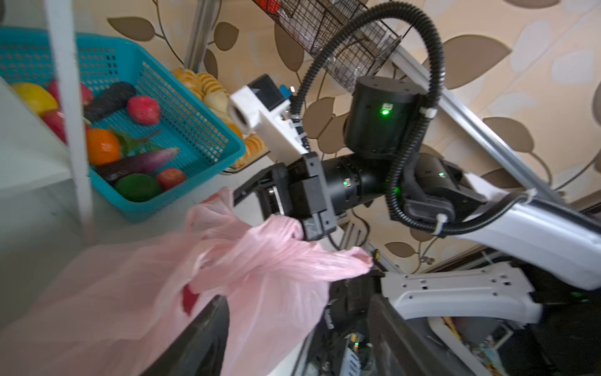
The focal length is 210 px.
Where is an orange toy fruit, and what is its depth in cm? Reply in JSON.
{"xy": [103, 145], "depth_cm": 34.5}
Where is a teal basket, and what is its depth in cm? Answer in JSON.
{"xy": [113, 59], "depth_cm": 44.7}
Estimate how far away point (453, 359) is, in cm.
58.6
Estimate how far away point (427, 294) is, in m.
0.329
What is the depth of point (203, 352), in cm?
7.2
